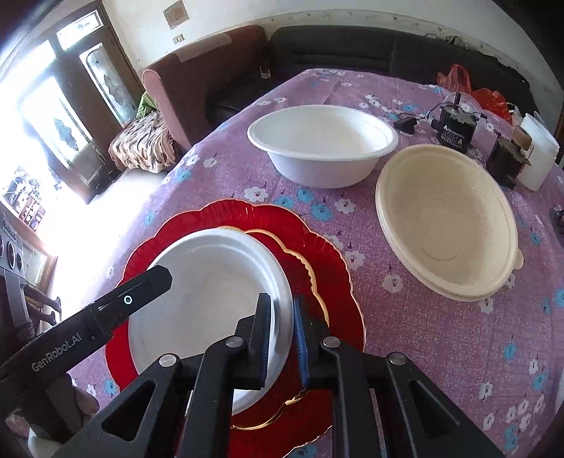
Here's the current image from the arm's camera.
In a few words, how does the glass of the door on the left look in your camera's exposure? Very bright and overexposed
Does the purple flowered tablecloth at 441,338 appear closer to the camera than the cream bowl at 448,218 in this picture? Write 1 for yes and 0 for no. 1
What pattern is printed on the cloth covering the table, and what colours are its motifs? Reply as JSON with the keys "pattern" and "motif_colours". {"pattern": "floral", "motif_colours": ["white", "blue"]}
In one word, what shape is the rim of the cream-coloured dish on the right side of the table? Oval
